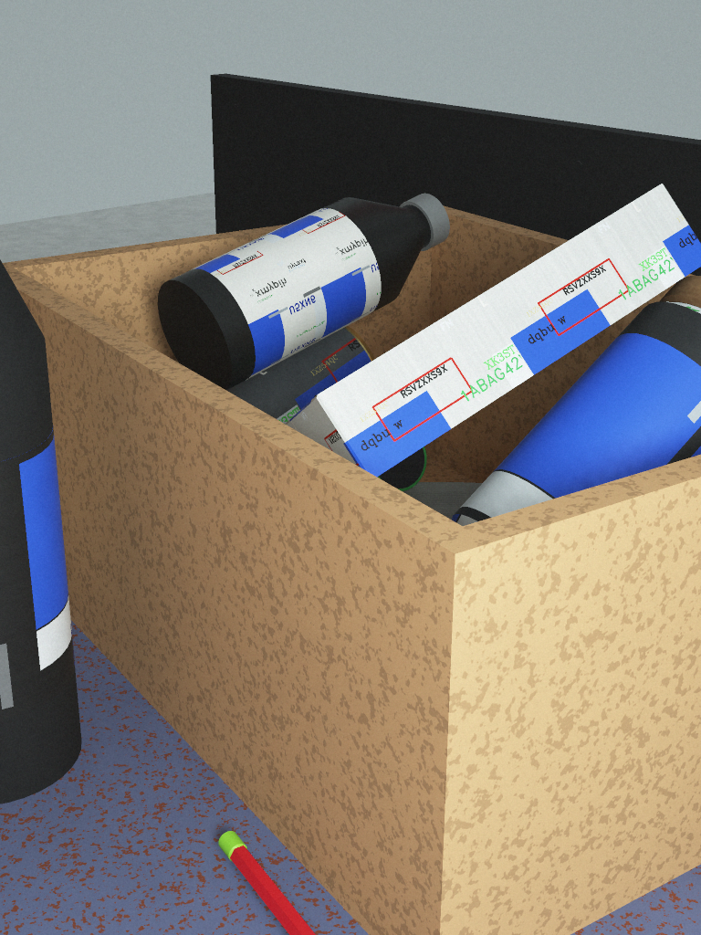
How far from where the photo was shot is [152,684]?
59.3 cm

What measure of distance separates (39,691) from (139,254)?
0.28 m

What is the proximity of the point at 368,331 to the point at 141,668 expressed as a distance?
299mm

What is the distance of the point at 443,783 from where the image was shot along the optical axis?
40.0cm

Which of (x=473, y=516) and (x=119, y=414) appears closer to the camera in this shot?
(x=473, y=516)

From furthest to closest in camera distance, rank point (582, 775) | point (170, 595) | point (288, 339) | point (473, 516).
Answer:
point (288, 339) → point (170, 595) → point (473, 516) → point (582, 775)

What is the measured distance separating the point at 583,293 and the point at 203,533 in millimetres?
176

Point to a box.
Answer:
(503, 336)

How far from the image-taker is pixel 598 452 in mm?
480

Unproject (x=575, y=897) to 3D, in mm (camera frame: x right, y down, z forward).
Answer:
(80, 153, 459)

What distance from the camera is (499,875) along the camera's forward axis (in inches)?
16.90

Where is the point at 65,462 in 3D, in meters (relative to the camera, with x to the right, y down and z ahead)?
(-0.139, -0.002, 0.628)

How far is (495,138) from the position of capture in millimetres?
1060

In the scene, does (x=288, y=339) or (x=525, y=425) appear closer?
(x=288, y=339)

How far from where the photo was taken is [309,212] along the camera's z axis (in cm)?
126.3

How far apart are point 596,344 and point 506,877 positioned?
0.36 metres

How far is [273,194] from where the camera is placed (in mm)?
1299

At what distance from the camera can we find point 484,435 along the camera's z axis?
81.6cm
